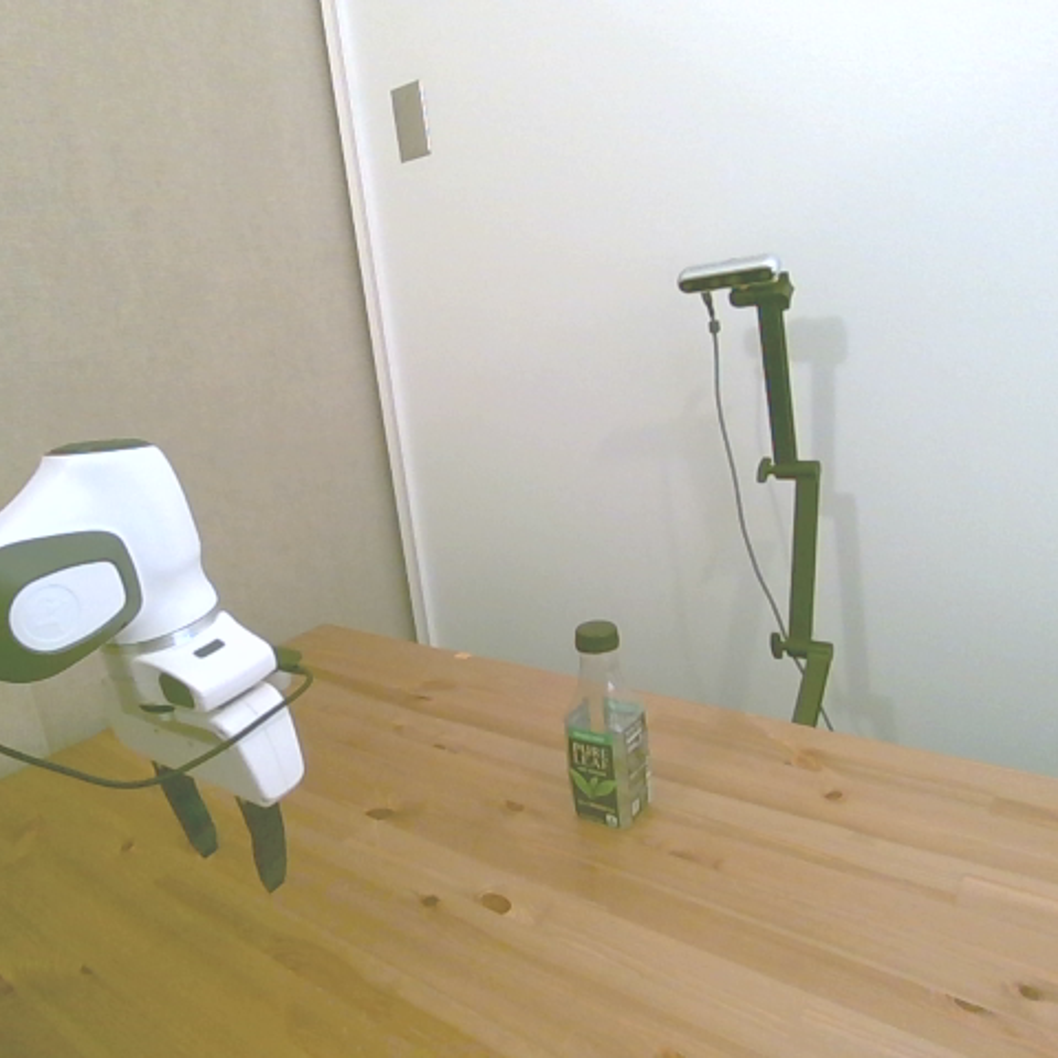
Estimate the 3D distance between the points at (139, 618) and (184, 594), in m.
0.032
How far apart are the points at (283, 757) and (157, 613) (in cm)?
12.6
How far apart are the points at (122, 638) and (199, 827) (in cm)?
19.8
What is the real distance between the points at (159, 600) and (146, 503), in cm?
6.5
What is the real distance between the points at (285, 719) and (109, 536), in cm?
16.5
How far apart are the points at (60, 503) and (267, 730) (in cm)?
19.3
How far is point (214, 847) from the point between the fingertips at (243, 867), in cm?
4.0
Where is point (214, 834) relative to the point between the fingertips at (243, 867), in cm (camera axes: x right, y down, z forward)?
-2.9, -1.7, 2.6
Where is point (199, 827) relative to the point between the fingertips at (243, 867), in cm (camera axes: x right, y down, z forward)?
-3.9, -2.6, 1.4
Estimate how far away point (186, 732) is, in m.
0.617
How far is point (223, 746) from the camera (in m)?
0.587
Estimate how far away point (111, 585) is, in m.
0.527
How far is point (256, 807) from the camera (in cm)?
61.1
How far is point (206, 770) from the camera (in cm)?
61.7
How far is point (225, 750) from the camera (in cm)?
58.7
